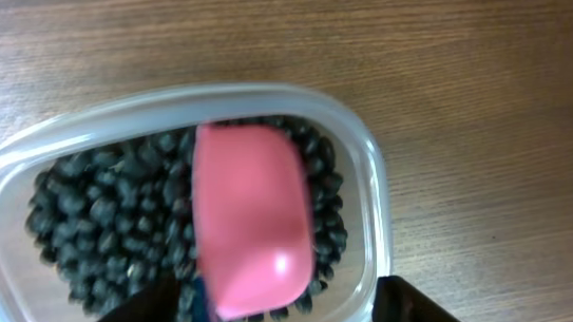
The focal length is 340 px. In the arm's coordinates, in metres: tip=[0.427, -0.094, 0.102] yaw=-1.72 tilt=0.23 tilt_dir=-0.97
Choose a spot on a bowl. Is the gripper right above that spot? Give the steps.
Bowl: pixel (16, 289)
Going straight down, the gripper lands at: (269, 247)
Gap right in the image ≈ -0.098 m
Gap up in the image ≈ -0.025 m
Image right, in the arm's axes = (cos(yaw), sin(yaw)) = (cos(-1.72), sin(-1.72)) = (-0.149, -0.989)
Image up, in the arm's axes = (-sin(yaw), cos(yaw)) = (0.989, -0.149)
Move = gap right · image right + gap up · image up = -0.098 · (-0.149, -0.989) + (-0.025) · (0.989, -0.149) = (-0.010, 0.101) m
Target = tip + move = (0.427, -0.094) + (-0.010, 0.101) = (0.417, 0.007) m
Length of the move = √((-0.010)² + 0.101²) = 0.101 m
Lined up (within 0.02 m)? 0.101 ≥ 0.02, so no
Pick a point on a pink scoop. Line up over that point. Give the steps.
Pink scoop: pixel (250, 193)
Going straight down, the gripper lands at: (269, 247)
Gap right in the image ≈ -0.005 m
Gap up in the image ≈ 0.018 m
Image right, in the arm's axes = (cos(yaw), sin(yaw)) = (cos(-1.72), sin(-1.72)) = (-0.149, -0.989)
Image up, in the arm's axes = (-sin(yaw), cos(yaw)) = (0.989, -0.149)
Move = gap right · image right + gap up · image up = -0.005 · (-0.149, -0.989) + 0.018 · (0.989, -0.149) = (0.019, 0.002) m
Target = tip + move = (0.427, -0.094) + (0.019, 0.002) = (0.446, -0.092) m
Length of the move = √(0.019² + 0.002²) = 0.019 m
Lined up to begin with (within 0.02 m)? 0.019 < 0.02, so yes
